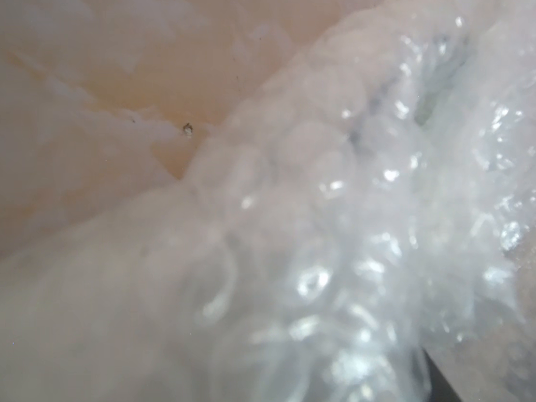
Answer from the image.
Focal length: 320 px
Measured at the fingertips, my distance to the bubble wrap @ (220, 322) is 4.4 centimeters.
